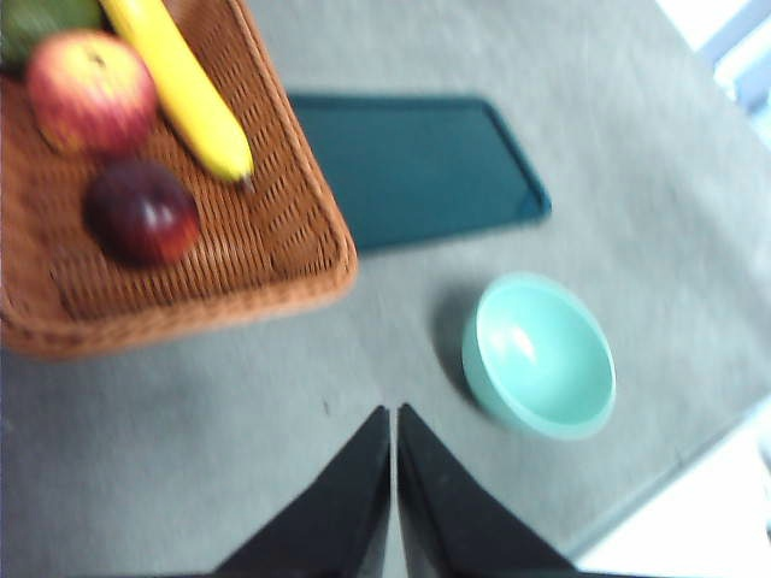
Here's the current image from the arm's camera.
Teleop here, how wide is the teal bowl so I can set the jaws? In cm, please.

12 cm.

Estimate the true distance between the flat dark tray located at x=416, y=163 and the plum located at x=142, y=213. In cm, please.

27 cm.

Check which of the brown wicker basket and the teal bowl is farther from the camera.

The teal bowl.

What distance separates the red apple-like fruit from the camera? In cm, please.

31 cm.

